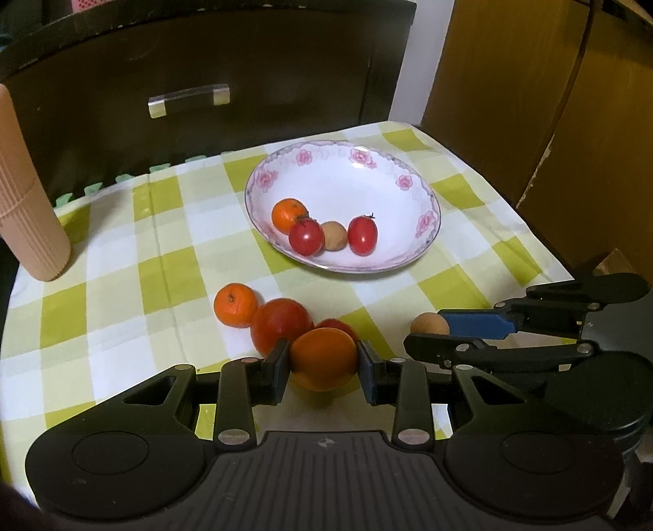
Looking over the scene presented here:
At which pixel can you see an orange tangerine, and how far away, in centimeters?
[323, 358], 13.4 centimeters

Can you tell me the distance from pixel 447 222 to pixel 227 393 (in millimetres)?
297

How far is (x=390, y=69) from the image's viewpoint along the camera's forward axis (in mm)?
332

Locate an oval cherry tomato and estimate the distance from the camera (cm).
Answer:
[362, 236], 24.9 cm

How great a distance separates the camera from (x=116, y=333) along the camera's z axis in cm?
19.3

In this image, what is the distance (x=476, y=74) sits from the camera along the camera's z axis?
0.631m

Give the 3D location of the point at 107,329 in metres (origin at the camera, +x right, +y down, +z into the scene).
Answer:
(-0.172, 0.041, 0.193)

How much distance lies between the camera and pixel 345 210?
0.968ft

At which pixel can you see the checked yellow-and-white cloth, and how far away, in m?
[123, 311], 0.205 m

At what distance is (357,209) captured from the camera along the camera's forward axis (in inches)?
11.73

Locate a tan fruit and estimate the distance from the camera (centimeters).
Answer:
[335,241], 24.8 centimeters

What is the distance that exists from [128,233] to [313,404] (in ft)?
0.760

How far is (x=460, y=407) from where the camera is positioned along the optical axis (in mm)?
77

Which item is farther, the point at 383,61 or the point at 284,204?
the point at 383,61

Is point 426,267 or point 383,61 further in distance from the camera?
point 383,61

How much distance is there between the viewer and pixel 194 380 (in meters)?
0.091

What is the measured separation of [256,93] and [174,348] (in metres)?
0.284

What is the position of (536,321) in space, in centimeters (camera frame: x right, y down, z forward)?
(12.1, 2.6, 14.3)

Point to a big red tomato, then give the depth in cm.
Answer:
[280,326], 18.3 cm

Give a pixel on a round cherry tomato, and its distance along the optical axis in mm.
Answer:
(306, 237), 232 mm

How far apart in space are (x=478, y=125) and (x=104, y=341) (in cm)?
91.7

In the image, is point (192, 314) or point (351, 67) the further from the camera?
point (351, 67)

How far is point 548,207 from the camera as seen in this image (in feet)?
1.890
